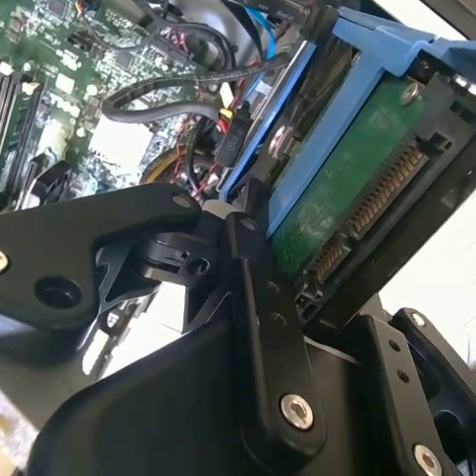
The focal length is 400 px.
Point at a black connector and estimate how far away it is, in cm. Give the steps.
Pixel: (229, 147)
Edge pixels: (220, 165), (248, 110)
Span in the image = sqrt((248 - 220)**2 + (165 - 110)**2) = 62 px
Actual span ~ 2.6 cm
Distance = focal length * actual span / span in the image = 400 * 2.6 / 62 = 16.8 cm
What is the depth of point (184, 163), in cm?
30.4
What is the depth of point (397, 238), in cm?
10.1
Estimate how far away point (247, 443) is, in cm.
6.4
